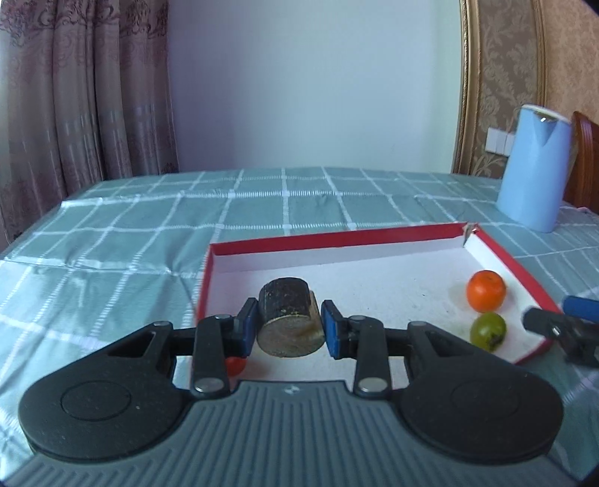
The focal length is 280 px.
1. Depth of the point at x=337, y=81 minus depth of the orange mandarin located at x=485, y=290 in cm?
Estimated 74.2 centimeters.
2. Depth of the red box located at x=337, y=242 minus depth of the green tomato located at x=487, y=331 in cm?
Estimated 12.3 centimeters.
3. Depth of the small red tomato located at x=234, y=365 minus depth of the dark brown stubby cylinder located at x=288, y=318 in cm?
Estimated 4.7 centimeters.
